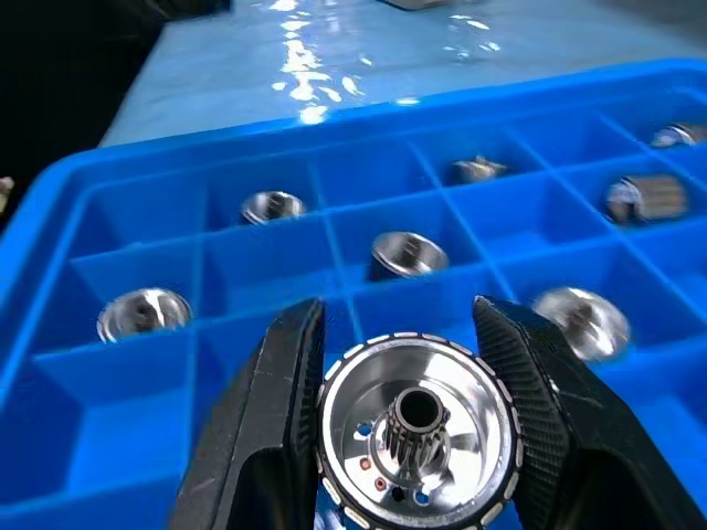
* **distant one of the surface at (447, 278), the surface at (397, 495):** The surface at (447, 278).
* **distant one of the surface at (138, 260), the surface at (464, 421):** The surface at (138, 260).
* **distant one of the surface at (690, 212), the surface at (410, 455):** The surface at (690, 212).
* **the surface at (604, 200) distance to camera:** 21.0 centimetres.
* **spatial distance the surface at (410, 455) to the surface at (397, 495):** 0.7 centimetres.
